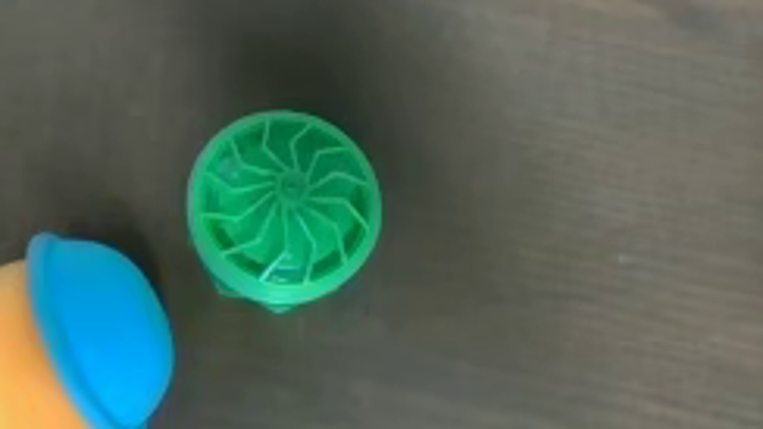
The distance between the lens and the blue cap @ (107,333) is 0.233 m.
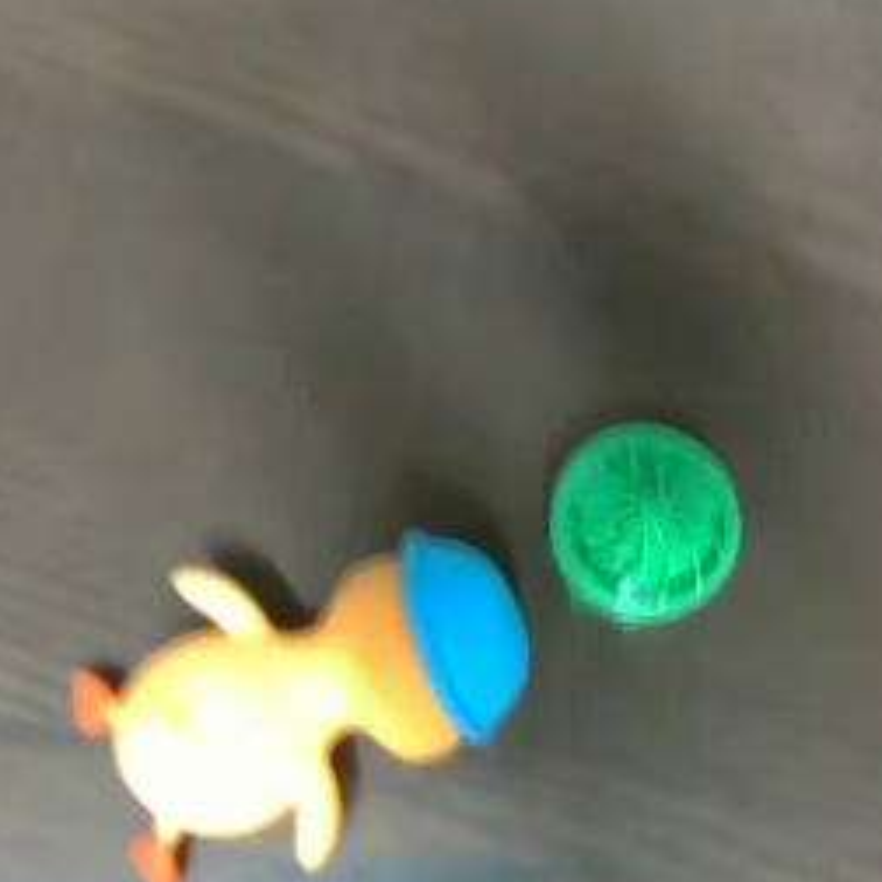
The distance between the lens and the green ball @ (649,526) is 0.302 m.
